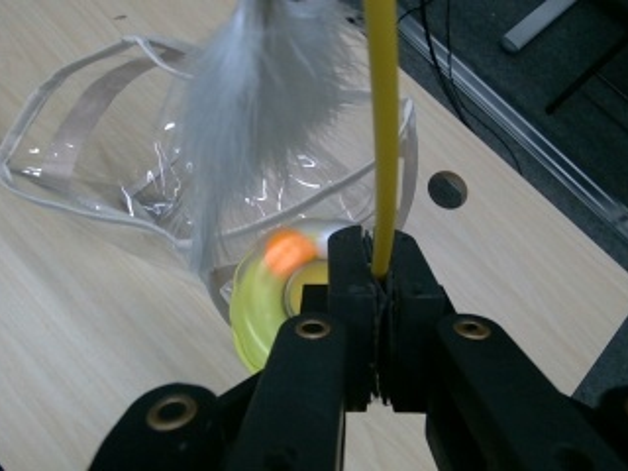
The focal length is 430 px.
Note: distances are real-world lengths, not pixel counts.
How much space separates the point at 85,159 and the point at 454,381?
50.8cm

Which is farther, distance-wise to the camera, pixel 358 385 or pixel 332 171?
pixel 332 171

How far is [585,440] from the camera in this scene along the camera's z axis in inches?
1.89

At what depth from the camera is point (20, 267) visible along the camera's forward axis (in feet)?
1.45

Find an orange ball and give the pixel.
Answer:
(285, 252)

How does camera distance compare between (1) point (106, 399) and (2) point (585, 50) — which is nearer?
(1) point (106, 399)

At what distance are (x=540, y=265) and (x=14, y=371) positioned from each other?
56.3 cm

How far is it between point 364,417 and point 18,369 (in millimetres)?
337

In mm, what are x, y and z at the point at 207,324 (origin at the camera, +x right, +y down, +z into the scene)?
(-109, 91, 440)

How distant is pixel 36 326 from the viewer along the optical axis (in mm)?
428

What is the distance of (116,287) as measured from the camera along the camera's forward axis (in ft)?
1.46

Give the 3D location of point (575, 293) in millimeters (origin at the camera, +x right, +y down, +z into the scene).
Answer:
(304, 67, 480)

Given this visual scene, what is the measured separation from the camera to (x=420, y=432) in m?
0.42

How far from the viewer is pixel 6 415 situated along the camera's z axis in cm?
40.5

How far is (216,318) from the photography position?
1.452ft

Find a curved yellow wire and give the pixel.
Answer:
(381, 118)

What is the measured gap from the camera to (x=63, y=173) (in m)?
0.40

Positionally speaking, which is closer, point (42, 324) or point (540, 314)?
point (42, 324)

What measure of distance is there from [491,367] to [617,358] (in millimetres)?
1361
